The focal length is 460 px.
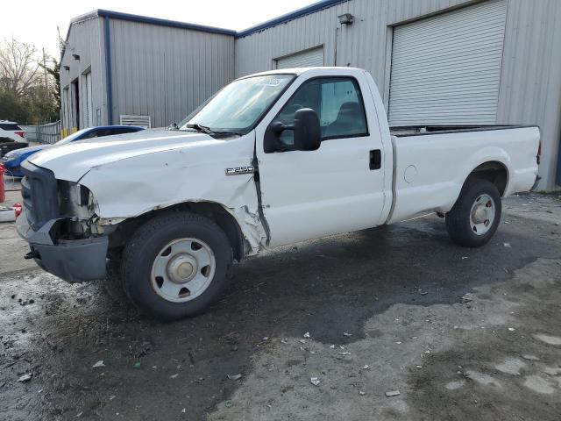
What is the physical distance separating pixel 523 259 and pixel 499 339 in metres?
2.38

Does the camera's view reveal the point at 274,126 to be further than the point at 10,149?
No

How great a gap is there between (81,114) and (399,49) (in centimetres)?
1753

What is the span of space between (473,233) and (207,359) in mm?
3910

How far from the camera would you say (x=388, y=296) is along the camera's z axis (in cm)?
438

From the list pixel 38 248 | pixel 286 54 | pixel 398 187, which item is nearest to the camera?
pixel 38 248

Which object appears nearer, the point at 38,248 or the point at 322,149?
the point at 38,248

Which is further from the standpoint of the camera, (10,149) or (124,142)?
(10,149)

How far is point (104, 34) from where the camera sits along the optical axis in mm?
17109

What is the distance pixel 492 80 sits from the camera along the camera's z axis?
34.6ft

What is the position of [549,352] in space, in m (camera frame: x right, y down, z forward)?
(1.93, 1.02, 3.35)

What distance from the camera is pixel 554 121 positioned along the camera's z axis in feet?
31.0

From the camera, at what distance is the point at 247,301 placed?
4281 millimetres

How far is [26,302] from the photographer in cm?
432

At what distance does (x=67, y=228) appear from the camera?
11.8 feet

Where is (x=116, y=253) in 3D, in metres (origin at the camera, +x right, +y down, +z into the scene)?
(-1.40, 0.36, 3.97)

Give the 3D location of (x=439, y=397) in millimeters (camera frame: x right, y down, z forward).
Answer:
(947, 1114, 2768)

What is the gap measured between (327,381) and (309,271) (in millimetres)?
2181

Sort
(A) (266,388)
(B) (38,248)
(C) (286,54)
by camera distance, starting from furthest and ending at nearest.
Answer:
(C) (286,54) → (B) (38,248) → (A) (266,388)

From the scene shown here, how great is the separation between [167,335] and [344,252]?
2844mm

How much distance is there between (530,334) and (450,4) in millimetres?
9688

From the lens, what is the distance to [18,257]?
5832mm

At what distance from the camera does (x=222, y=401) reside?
2.78 m
